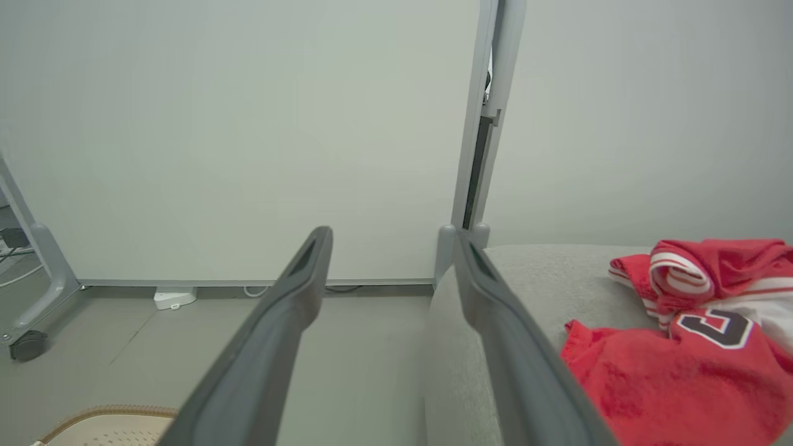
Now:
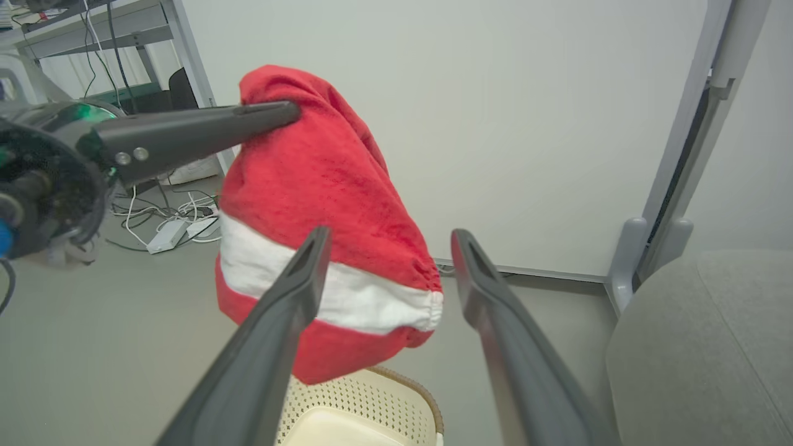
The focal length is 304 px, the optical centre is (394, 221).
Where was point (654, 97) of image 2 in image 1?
[444, 122]
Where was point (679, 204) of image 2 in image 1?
[477, 212]
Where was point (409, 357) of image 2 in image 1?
hidden
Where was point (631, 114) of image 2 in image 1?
[429, 136]
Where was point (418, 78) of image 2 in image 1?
[230, 91]
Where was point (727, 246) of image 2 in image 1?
[516, 243]
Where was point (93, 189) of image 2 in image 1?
moved
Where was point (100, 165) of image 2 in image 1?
moved
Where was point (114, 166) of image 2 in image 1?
moved
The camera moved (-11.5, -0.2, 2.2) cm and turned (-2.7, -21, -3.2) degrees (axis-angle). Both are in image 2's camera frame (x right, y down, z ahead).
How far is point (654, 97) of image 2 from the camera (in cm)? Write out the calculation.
In image 1: (444, 122)
Lens distortion: too large to triangulate
Depth ≈ 47.6 cm
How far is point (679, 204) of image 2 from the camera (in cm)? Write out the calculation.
In image 1: (477, 212)
Lens distortion: too large to triangulate
Depth ≈ 55.3 cm
